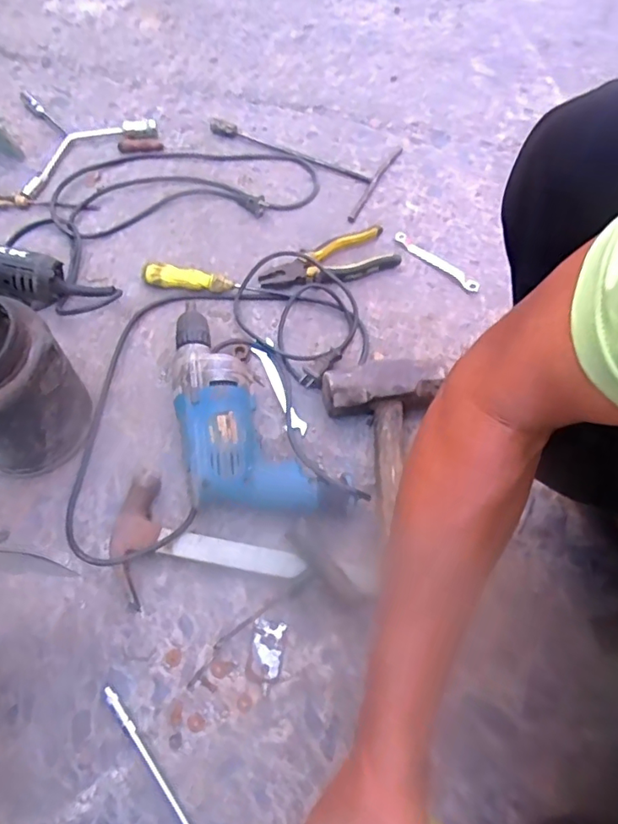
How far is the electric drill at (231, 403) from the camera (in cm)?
60.0
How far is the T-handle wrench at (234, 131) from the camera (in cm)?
83.6
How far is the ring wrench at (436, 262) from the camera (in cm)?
74.3
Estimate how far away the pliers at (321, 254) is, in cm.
72.4
